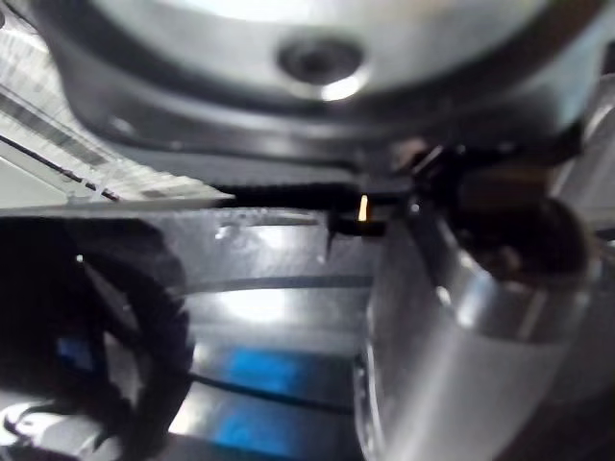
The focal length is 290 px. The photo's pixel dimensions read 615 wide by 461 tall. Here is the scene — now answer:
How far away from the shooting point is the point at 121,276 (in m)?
0.19

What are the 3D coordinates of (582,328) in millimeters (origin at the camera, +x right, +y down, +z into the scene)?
(112, 36, 121)

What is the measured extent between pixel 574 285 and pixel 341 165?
1.79 inches

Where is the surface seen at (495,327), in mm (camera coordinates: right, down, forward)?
(24, 11, 39)

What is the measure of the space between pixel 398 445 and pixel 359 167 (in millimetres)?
64

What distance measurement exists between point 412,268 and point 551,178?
0.03 meters

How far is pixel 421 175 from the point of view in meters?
0.07

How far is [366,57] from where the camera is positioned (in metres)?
0.04

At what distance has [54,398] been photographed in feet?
0.54

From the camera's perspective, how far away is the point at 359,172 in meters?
0.07

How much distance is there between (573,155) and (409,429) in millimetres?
67

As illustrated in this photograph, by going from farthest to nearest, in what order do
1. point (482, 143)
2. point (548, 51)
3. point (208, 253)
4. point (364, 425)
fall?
point (208, 253) → point (364, 425) → point (482, 143) → point (548, 51)

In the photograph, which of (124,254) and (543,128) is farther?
(124,254)

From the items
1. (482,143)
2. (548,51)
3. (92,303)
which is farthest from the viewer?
(92,303)

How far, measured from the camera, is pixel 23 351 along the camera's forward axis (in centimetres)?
15.0

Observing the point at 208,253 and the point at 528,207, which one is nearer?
the point at 528,207

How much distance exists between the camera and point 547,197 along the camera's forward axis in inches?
1.69

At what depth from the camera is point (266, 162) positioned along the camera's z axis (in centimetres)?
6.4

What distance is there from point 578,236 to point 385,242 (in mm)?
34

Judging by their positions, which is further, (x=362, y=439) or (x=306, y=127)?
(x=362, y=439)

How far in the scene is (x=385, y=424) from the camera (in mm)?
70

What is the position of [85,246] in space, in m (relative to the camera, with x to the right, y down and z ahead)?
(-0.149, 0.000, 0.180)

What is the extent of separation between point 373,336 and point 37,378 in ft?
0.65
